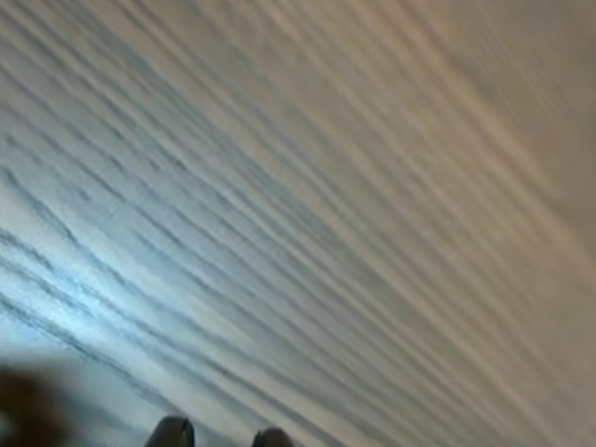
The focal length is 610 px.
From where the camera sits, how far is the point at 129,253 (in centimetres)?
12.0

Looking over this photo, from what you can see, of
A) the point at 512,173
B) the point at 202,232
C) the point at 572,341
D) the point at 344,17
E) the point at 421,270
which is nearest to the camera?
the point at 202,232

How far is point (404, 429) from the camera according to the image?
18.2 cm

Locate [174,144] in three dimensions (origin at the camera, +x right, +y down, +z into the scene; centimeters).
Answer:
(-2.7, -1.7, 12.9)

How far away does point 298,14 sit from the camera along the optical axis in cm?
15.5

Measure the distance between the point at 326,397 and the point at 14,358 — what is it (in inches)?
3.27

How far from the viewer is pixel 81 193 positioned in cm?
11.4

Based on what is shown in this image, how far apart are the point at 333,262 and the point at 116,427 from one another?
0.070 meters

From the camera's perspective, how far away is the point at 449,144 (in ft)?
0.656

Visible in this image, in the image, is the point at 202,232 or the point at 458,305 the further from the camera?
the point at 458,305

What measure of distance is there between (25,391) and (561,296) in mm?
212

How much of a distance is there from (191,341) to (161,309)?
0.035 feet

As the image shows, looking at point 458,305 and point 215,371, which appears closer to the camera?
point 215,371

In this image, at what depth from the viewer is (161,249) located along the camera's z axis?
126mm

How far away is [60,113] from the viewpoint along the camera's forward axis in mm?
111

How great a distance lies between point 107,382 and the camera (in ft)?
0.382

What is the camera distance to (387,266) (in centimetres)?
17.8

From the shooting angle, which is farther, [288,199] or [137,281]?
[288,199]

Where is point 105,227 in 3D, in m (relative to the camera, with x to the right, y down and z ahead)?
(-0.038, 0.001, 0.117)

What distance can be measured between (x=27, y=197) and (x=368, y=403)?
10.9 centimetres

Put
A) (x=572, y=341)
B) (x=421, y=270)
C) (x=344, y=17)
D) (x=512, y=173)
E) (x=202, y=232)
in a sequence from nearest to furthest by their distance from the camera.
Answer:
(x=202, y=232) < (x=344, y=17) < (x=421, y=270) < (x=512, y=173) < (x=572, y=341)

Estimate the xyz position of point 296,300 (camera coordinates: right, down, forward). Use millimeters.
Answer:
(-1, 19, 153)

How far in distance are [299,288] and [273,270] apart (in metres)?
0.010
